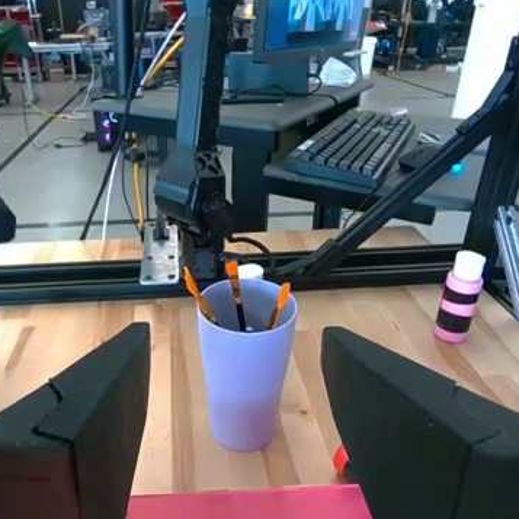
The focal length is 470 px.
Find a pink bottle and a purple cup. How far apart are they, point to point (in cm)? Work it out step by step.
Pink bottle: pixel (463, 281), depth ≈ 48.1 cm
Purple cup: pixel (246, 356), depth ≈ 34.3 cm
Gap across the image ≈ 24.3 cm
Depth gap = 48.1 − 34.3 = 13.8 cm
Straight-line distance = √(gap across the image² + depth gap²) = √(24.3² + 13.8²) = 27.9 cm
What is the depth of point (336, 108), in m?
1.042
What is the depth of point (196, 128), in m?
0.522
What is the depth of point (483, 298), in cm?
58.1
